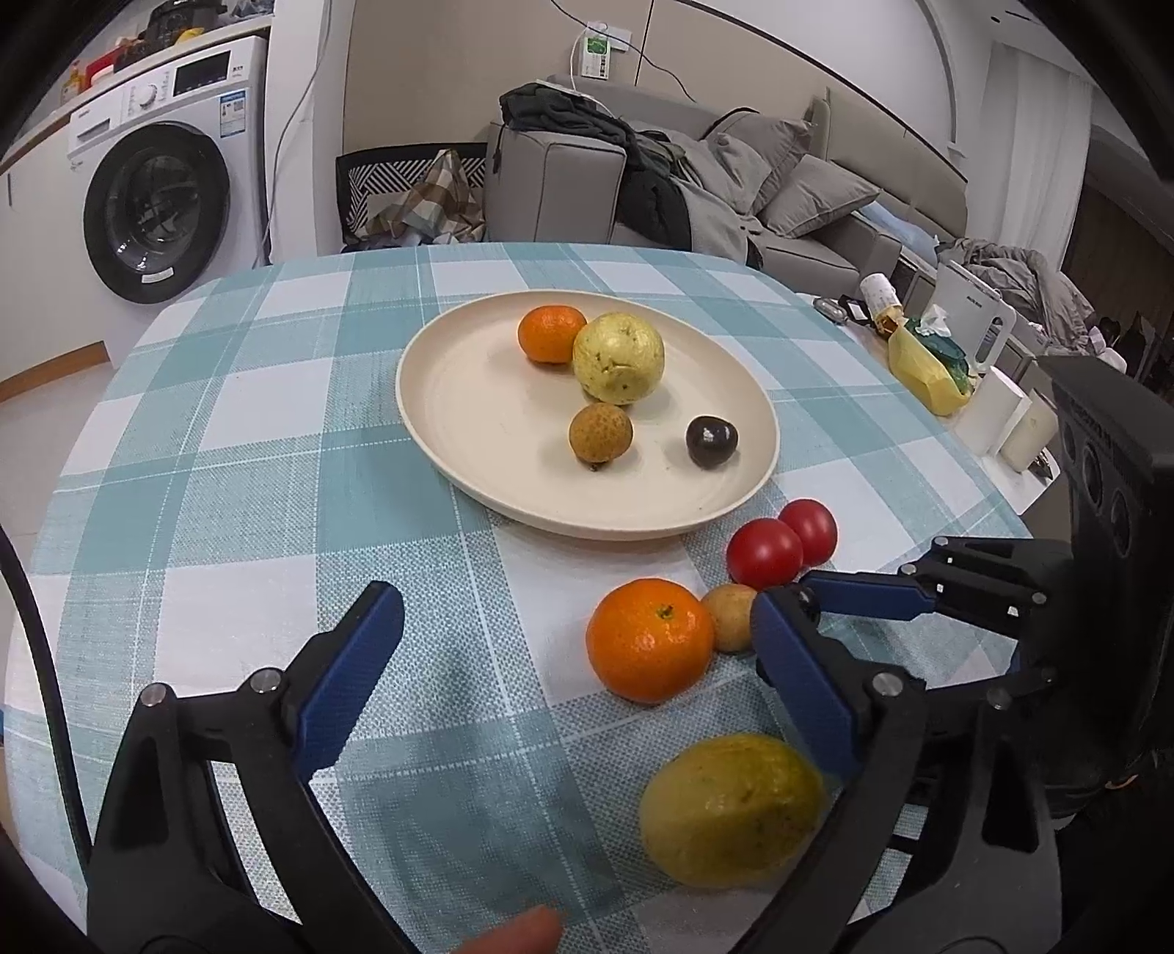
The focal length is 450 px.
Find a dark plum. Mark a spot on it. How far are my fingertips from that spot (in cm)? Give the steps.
Where the fingertips would meet: pixel (575, 576), depth ≈ 13.1 cm
Dark plum: pixel (710, 440), depth ≈ 21.0 cm
Ahead = object depth - fingertip depth = 21.0 - 13.1 = 7.9 cm
Right of the fingertips ≈ 6.5 cm
Down from the fingertips ≈ -4.4 cm
Straight-line distance = sqrt(ahead^2 + right^2 + down^2) = sqrt(7.9^2 + 6.5^2 + (-4.4)^2) = 11.1 cm
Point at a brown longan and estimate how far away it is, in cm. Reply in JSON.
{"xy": [601, 432], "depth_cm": 19.3}
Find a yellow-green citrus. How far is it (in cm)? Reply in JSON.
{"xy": [731, 811], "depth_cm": 7.6}
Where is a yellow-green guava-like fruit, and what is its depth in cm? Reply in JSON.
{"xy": [619, 358], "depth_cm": 21.0}
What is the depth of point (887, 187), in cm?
168.3
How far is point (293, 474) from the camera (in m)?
0.18
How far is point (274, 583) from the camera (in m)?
0.14
